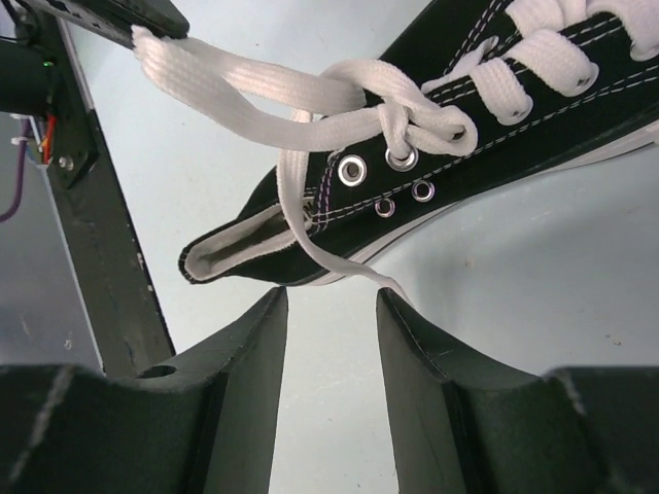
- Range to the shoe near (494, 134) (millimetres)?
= 118
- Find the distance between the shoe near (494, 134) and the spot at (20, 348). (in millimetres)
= 667
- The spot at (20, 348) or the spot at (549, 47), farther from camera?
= spot at (20, 348)
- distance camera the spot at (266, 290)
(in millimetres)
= 255
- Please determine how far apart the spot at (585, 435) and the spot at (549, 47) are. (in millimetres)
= 102
